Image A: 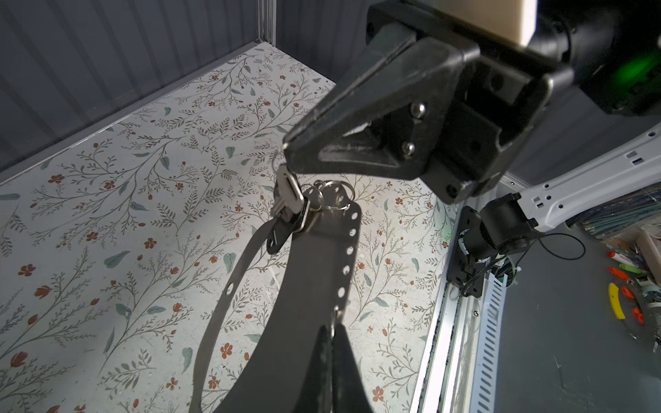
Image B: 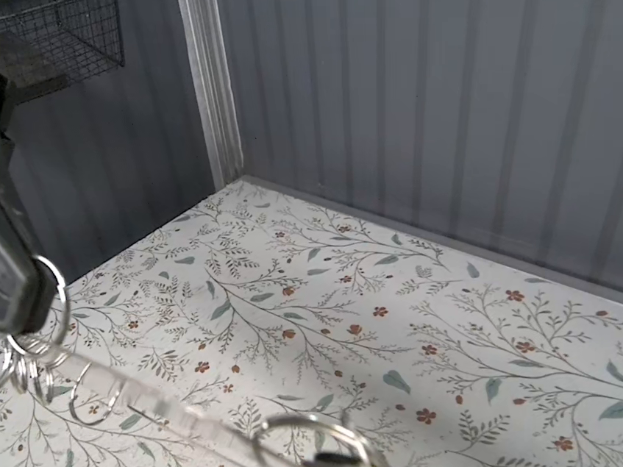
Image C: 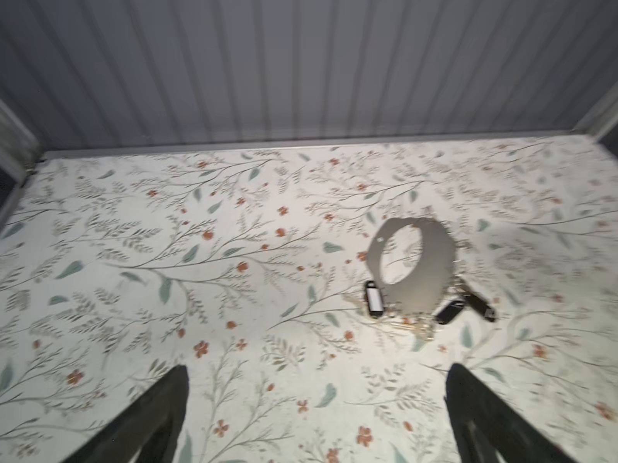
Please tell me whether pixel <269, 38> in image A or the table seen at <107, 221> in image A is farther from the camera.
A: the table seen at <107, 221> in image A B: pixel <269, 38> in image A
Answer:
B: pixel <269, 38> in image A
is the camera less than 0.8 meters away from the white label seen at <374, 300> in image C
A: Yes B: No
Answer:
A: Yes
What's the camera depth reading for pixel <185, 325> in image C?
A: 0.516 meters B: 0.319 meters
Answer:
B: 0.319 meters
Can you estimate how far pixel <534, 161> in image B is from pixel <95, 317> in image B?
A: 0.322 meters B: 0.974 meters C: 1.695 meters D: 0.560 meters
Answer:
D: 0.560 meters
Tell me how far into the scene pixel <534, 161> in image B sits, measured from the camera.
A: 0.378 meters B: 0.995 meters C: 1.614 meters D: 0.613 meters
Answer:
D: 0.613 meters
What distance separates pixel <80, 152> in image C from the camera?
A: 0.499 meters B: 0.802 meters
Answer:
A: 0.499 meters
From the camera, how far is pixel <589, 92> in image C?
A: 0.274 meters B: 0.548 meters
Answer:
B: 0.548 meters
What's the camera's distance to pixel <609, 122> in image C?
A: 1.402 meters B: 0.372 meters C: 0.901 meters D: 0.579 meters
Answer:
D: 0.579 meters
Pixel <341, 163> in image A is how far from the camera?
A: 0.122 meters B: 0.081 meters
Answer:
A: 0.122 meters
